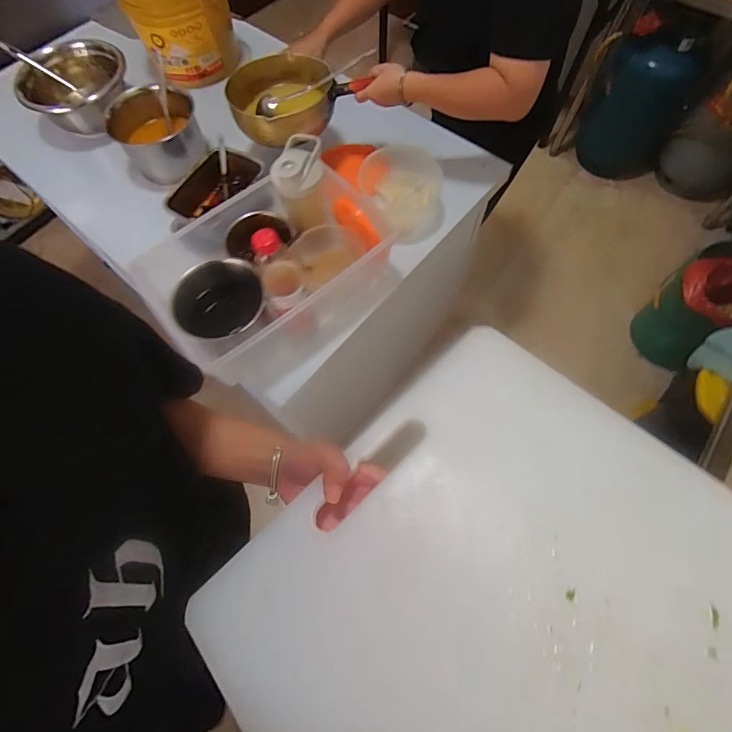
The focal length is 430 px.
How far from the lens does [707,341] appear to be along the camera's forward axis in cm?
100.5

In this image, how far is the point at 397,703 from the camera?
295 mm

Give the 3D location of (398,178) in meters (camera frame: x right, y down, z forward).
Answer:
(0.066, -0.383, 0.843)

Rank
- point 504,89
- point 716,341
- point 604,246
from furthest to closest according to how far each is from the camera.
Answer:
point 604,246 > point 716,341 > point 504,89

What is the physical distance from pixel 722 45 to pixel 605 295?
87.3 centimetres

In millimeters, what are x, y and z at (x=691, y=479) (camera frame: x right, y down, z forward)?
(235, 81, 310)

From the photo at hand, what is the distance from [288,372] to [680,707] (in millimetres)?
578

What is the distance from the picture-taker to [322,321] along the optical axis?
27.77 inches

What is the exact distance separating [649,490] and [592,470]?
0.127 feet

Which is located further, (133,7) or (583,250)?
(583,250)

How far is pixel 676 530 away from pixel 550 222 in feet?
6.043

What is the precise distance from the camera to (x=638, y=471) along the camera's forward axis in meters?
0.321

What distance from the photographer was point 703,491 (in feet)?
1.004

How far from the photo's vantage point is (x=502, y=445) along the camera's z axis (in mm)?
354

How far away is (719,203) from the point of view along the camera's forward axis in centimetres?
161.8

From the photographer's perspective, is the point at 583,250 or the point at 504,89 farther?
the point at 583,250

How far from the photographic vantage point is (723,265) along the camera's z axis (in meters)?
1.199

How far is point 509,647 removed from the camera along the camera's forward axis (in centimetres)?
29.3

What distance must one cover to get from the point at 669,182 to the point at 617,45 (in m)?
0.584

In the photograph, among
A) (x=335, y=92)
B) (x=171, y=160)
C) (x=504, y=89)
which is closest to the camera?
(x=504, y=89)

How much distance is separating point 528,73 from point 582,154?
1.407m

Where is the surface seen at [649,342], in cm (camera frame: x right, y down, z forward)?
(90.1, -7.8, 133.8)

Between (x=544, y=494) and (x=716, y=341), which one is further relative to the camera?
(x=716, y=341)
